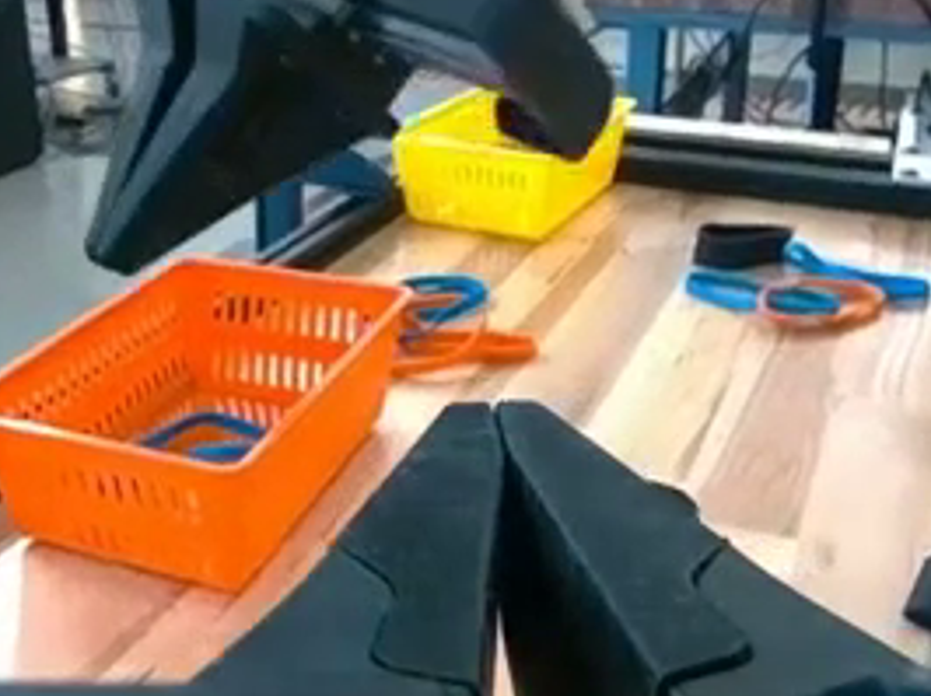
(1) I'm curious how wide the orange basket at column 246, row 341 is. Use centimetres. Round it.
Solution: approx. 13 cm
(2) Which of the yellow basket at column 498, row 187 and the orange basket at column 246, row 341 is at the greater distance from the camera?
Solution: the yellow basket
